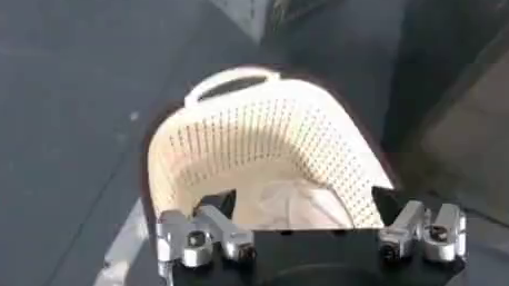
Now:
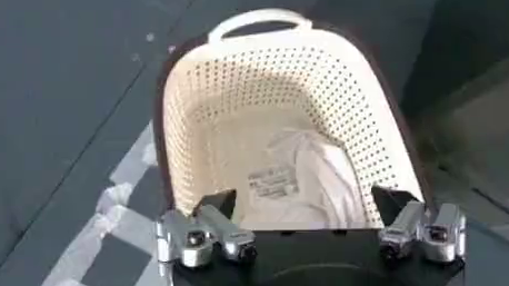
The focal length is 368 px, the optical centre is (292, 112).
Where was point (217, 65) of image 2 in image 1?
[197, 127]
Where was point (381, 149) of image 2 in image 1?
[366, 182]
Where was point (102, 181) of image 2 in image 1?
[97, 265]
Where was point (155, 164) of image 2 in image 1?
[148, 238]
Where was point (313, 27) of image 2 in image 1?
[282, 77]
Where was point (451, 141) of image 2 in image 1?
[433, 165]
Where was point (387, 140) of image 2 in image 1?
[369, 172]
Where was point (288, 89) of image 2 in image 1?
[270, 143]
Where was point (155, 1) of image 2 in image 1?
[135, 82]
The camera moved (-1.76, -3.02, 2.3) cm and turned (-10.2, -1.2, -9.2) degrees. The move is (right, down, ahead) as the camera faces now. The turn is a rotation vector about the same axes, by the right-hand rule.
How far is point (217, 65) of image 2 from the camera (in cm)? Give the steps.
Same point in image 1: (197, 127)
Lens distortion: small
With the camera's turn undone = (197, 127) rotated by (10.2, 1.2, 9.2) degrees = (208, 47)
Shift in y = 47 - 65 = -18 px
Pixels from centre = 47 - 112 = -65 px
Depth = (focal length × move down - pixels from centre × move ahead) / shift = (368 × (-3.02) - (-65) × 2.3) / (-18) = (-1111.36 - (-149.5)) / (-18) = -961.86 / (-18) = 53.4 cm
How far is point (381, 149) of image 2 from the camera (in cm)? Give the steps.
Same point in image 1: (366, 182)
Lens distortion: small
With the camera's turn undone = (366, 182) rotated by (10.2, 1.2, 9.2) degrees = (366, 127)
Shift in y = 127 - 149 = -22 px
Pixels from centre = 127 - 112 = 15 px
Depth = (focal length × move down - pixels from centre × move ahead) / shift = (368 × (-3.02) - 15 × 2.3) / (-22) = (-1111.36 - 34.5) / (-22) = -1145.86 / (-22) = 52.1 cm
